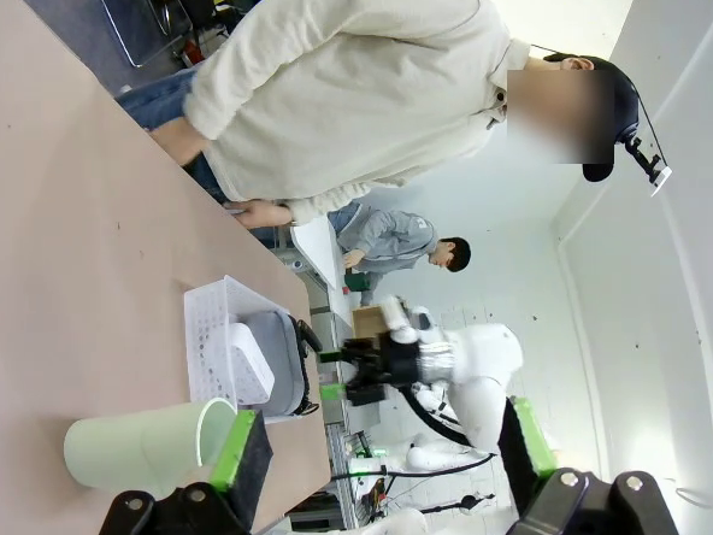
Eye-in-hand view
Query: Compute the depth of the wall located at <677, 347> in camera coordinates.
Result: around 6 ft
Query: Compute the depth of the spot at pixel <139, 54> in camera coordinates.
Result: around 5 ft
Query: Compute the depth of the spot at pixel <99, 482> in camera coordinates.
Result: around 1 ft
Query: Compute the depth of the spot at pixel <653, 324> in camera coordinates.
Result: around 7 ft
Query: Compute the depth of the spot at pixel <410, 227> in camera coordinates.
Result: around 8 ft
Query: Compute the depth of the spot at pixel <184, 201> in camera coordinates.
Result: around 2 ft
